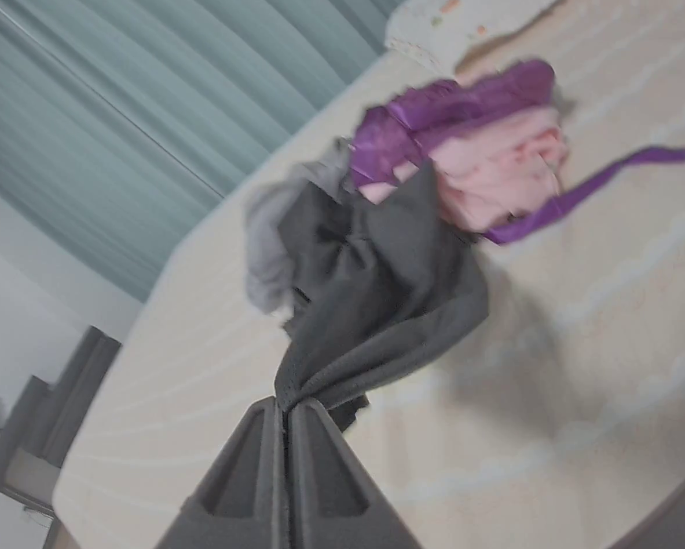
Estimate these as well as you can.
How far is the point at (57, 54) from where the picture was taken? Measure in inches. 36.0in.
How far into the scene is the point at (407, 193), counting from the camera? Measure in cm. 27.2cm.
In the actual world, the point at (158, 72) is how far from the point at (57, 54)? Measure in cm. 70.9cm.
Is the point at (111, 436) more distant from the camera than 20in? Yep.
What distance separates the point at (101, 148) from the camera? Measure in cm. 138.2cm.
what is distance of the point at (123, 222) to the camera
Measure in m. 1.798m.
